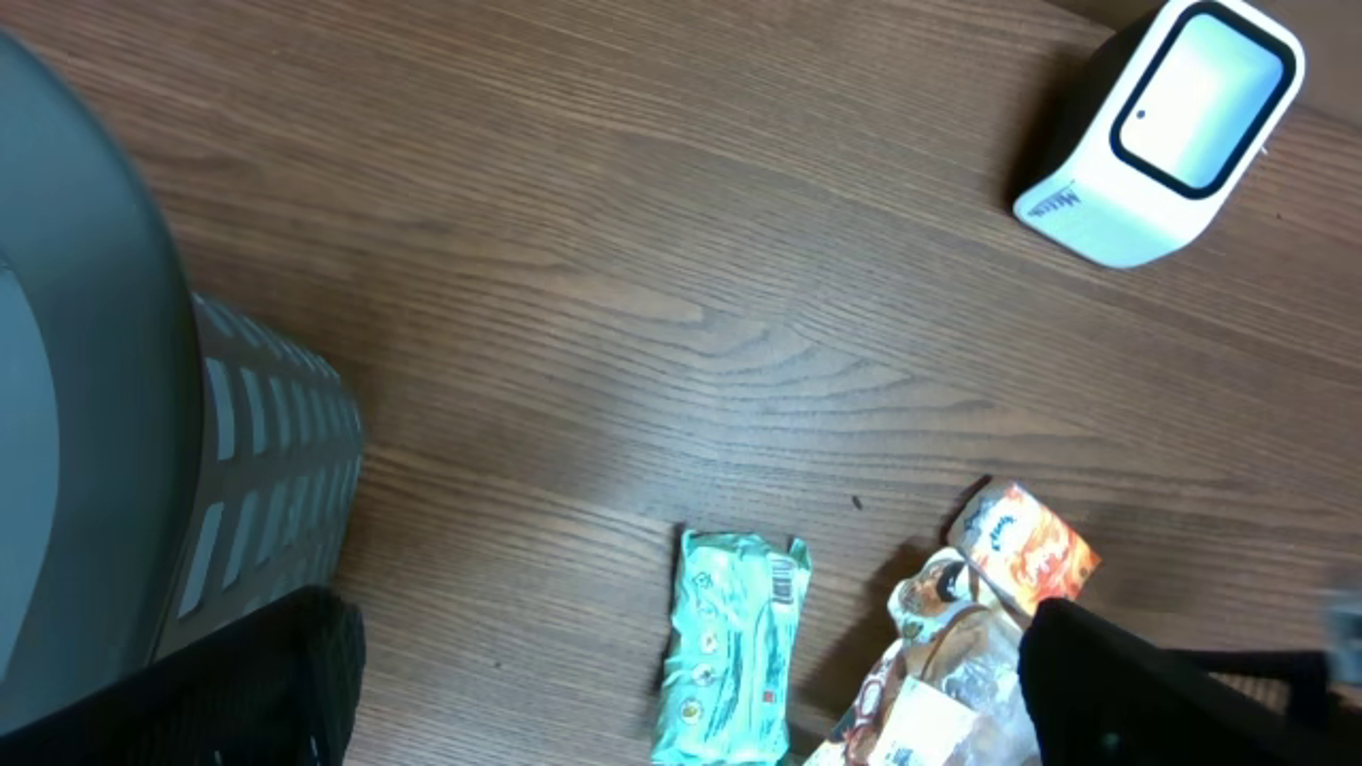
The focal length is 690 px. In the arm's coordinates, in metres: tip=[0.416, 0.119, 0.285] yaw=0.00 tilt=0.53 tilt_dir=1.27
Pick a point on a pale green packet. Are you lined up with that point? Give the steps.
Pale green packet: at (739, 577)
Where the gripper would land: (592, 471)
Offset right in the picture ≈ 0.077 m
Offset up in the picture ≈ -0.055 m
Picture right, in the arm's axes = (cos(yaw), sin(yaw)) = (cos(0.00), sin(0.00)) = (1.000, 0.000)
Picture up, in the arm's axes = (-sin(yaw), cos(yaw)) = (0.000, 1.000)
Move = offset right × picture right + offset up × picture up = 0.077 × (1.000, 0.000) + (-0.055) × (0.000, 1.000) = (0.077, -0.055) m
Goal = tip + move = (0.416, 0.119) + (0.077, -0.055) = (0.493, 0.064) m
Length of the move = √(0.077² + (-0.055)²) = 0.095 m
Lined up (within 0.02 m)? 0.095 ≥ 0.02, so no
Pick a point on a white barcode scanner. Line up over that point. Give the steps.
White barcode scanner: at (1188, 84)
Where the gripper would land: (592, 471)
Offset right in the picture ≈ 0.302 m
Offset up in the picture ≈ 0.206 m
Picture right, in the arm's axes = (cos(yaw), sin(yaw)) = (cos(0.00), sin(0.00)) = (1.000, 0.000)
Picture up, in the arm's axes = (-sin(yaw), cos(yaw)) = (0.000, 1.000)
Move = offset right × picture right + offset up × picture up = 0.302 × (1.000, 0.000) + 0.206 × (0.000, 1.000) = (0.302, 0.206) m
Goal = tip + move = (0.416, 0.119) + (0.302, 0.206) = (0.718, 0.325) m
Length of the move = √(0.302² + 0.206²) = 0.366 m
Lined up already (within 0.02 m)? 0.366 ≥ 0.02, so no
